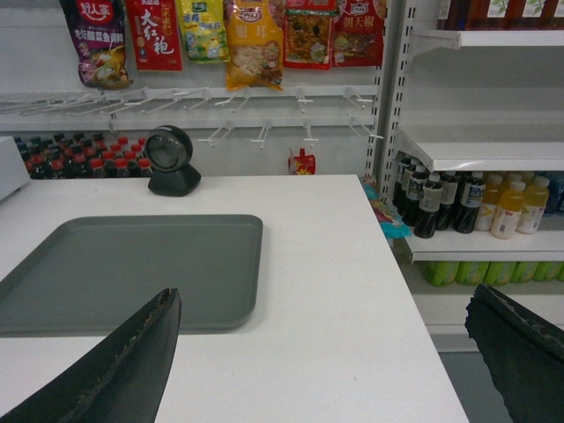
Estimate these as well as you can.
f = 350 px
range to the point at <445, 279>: 49.7 inches
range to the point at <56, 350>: 15.5 inches
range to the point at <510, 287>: 50.9 inches
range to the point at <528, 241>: 43.5 inches
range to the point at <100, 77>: 41.5 inches
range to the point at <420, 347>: 15.5 inches
